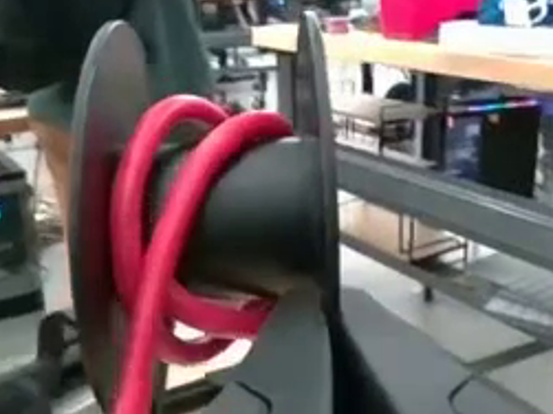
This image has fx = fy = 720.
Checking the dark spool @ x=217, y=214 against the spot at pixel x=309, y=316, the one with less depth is the spot at pixel x=309, y=316.
